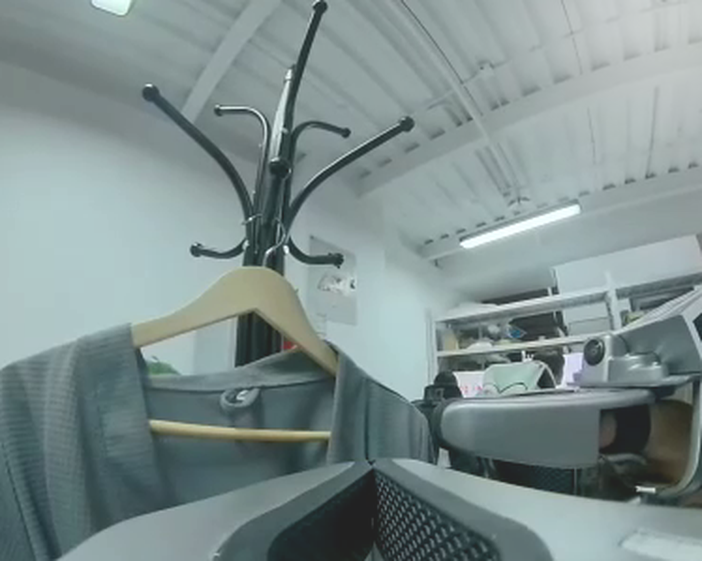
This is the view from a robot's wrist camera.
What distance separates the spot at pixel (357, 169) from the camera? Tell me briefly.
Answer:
About 2.28 m from the camera.
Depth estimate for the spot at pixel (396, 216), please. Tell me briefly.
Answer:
Around 2.87 m.
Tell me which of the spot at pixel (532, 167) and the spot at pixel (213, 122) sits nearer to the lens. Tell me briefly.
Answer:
The spot at pixel (213, 122) is in front.
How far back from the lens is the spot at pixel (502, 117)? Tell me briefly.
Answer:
1.58 m, roughly.
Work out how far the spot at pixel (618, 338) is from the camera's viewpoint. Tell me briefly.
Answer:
It's 0.14 m away.
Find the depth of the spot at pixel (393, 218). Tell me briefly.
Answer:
Somewhere near 2.91 m.
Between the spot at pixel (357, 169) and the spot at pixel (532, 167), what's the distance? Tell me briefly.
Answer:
roughly 1.47 m
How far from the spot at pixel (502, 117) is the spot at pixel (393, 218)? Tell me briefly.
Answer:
About 1.48 m.
